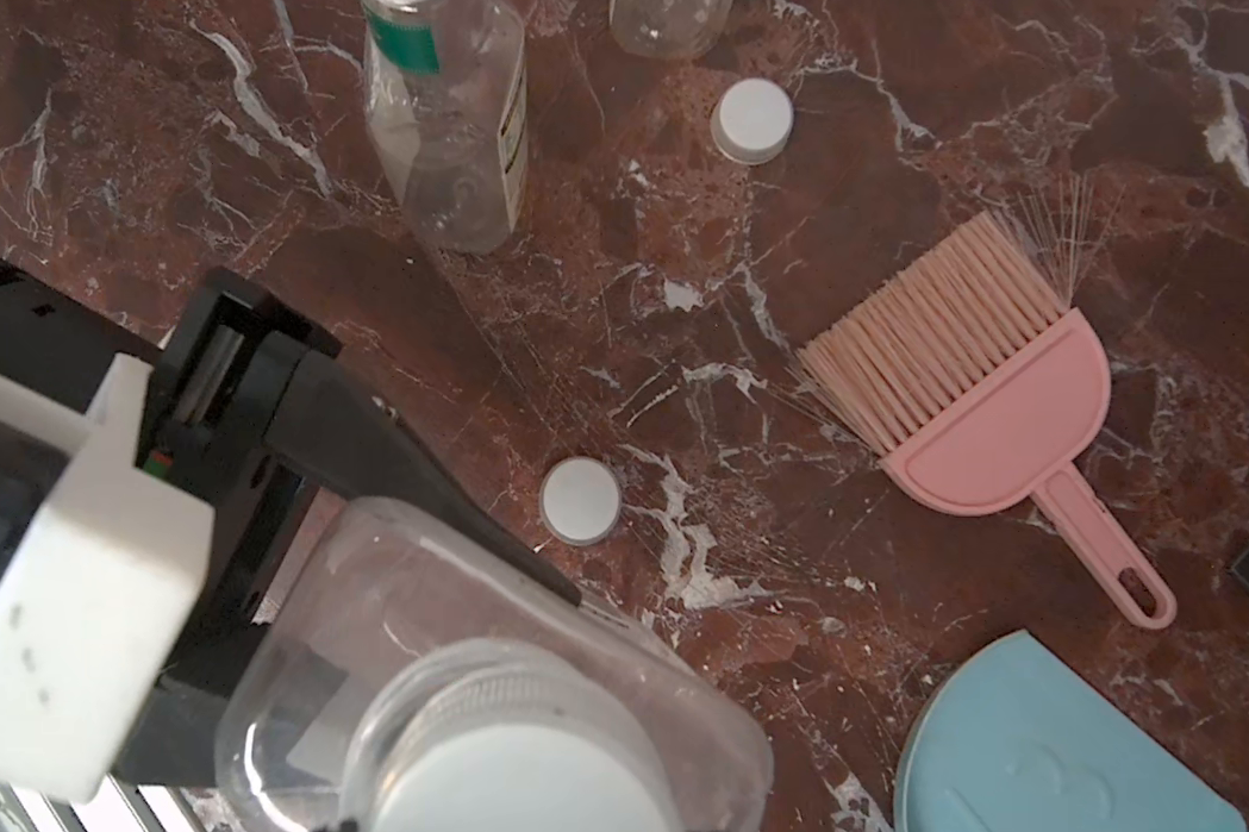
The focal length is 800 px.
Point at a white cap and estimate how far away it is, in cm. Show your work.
Pixel: (757, 111)
Edge pixels: (733, 159), (772, 82)
Apparent size = √((772 - 733)² + (159 - 82)²) = 86 px
True size ≈ 4.4 cm
Depth = focal length · true size / apparent size = 800 · 4.4 / 86 = 40.9 cm
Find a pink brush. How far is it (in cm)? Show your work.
Pixel: (963, 368)
Edge pixels: (950, 514), (1110, 387)
Apparent size = √((1110 - 950)² + (514 - 387)²) = 204 px
True size ≈ 9.9 cm
Depth = focal length · true size / apparent size = 800 · 9.9 / 204 = 38.8 cm
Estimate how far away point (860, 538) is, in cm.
39.4
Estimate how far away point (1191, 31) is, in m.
0.429
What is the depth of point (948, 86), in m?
0.428
